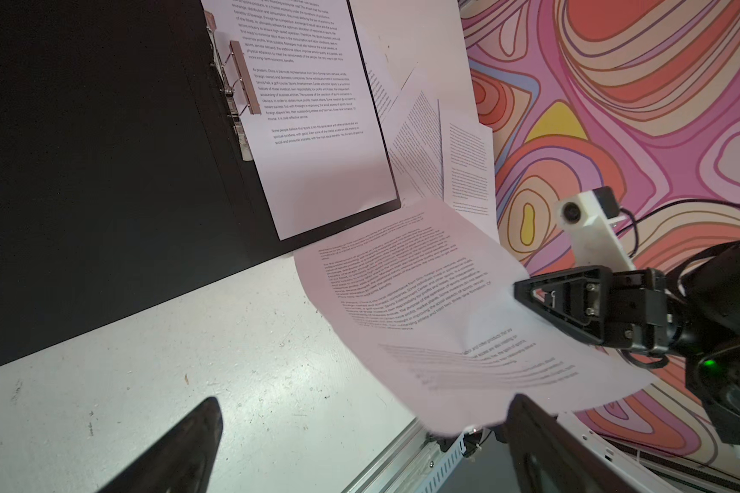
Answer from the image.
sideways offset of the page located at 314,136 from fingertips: 2.2 in left
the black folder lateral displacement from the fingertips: 8.2 in left
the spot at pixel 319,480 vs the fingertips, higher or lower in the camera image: lower
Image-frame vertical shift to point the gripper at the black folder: up
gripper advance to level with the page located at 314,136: 13.2 in
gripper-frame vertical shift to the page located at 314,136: 1.8 in up
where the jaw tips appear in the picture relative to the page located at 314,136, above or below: below
